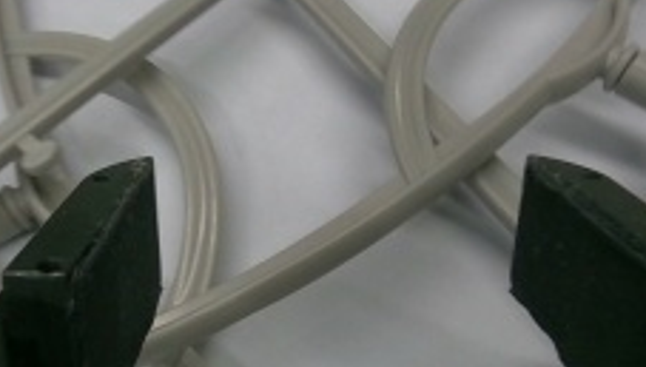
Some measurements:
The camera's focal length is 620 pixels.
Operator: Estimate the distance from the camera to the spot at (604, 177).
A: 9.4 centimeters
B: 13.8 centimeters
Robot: A
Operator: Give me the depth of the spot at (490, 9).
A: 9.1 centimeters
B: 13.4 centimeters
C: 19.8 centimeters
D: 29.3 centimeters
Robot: C
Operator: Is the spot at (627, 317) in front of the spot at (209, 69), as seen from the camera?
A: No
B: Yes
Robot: B
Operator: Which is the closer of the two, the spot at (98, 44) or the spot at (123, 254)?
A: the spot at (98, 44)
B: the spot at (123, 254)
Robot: B
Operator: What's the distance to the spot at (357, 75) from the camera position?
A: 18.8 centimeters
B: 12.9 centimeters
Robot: A
